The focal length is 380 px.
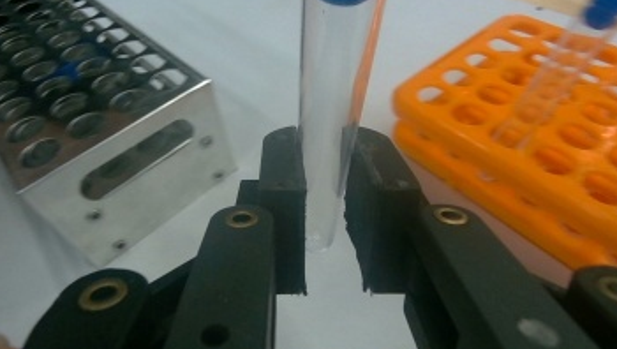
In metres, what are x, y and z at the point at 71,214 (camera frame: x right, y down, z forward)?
(-0.115, 0.019, 0.182)

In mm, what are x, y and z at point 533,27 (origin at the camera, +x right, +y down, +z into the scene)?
(146, -96, 249)

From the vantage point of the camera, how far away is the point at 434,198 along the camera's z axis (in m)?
0.23

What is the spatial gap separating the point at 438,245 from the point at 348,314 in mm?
136

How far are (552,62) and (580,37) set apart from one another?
1.5cm

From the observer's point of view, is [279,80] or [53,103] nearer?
[53,103]

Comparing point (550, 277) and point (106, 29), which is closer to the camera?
point (550, 277)

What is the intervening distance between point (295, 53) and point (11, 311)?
0.27 metres

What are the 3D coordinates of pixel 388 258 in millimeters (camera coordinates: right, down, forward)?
(17, 18, 84)

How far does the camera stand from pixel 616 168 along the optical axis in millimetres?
175

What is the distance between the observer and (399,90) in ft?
0.72

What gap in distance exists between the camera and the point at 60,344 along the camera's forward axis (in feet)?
0.16

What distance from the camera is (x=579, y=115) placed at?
0.642ft

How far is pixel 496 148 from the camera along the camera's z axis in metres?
0.19

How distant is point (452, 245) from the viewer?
0.218 feet

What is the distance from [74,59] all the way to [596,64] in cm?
31.3

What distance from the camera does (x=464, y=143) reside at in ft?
0.64

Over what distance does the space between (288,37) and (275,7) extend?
6.1 cm

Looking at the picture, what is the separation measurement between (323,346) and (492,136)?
131mm

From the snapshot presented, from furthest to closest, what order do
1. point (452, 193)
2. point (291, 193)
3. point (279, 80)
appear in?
point (279, 80) > point (452, 193) > point (291, 193)

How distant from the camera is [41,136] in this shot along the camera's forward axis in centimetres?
17.9

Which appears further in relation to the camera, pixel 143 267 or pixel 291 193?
pixel 143 267

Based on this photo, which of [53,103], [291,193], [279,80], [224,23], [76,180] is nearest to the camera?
[291,193]
